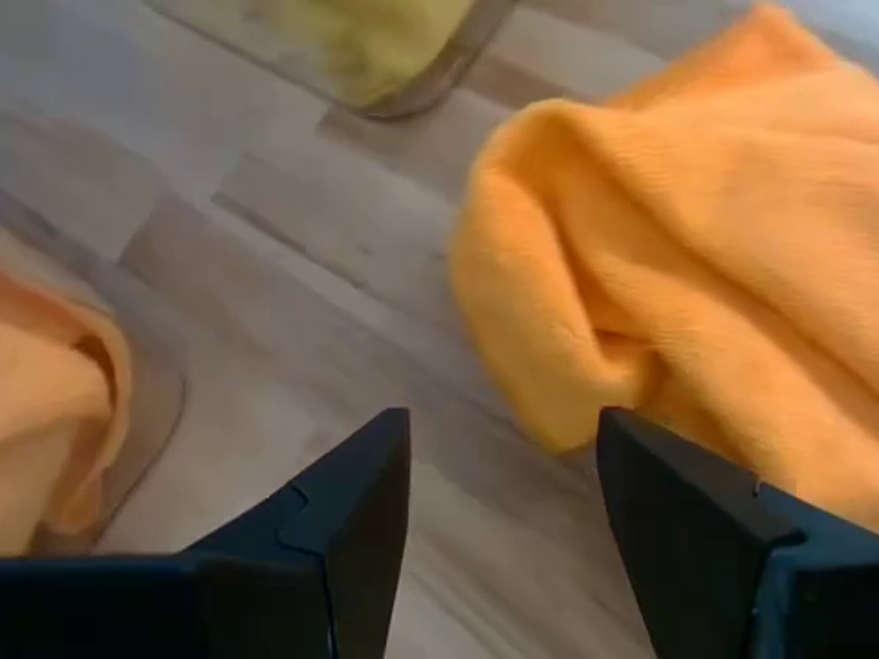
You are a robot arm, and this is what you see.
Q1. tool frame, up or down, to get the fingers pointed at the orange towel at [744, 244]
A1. Up

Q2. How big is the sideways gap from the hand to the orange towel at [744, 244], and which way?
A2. Right by 6.8 cm

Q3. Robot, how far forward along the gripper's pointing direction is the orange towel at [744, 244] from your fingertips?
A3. 6.0 cm

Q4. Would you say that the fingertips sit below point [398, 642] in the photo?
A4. No

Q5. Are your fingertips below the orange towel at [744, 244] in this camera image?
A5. Yes

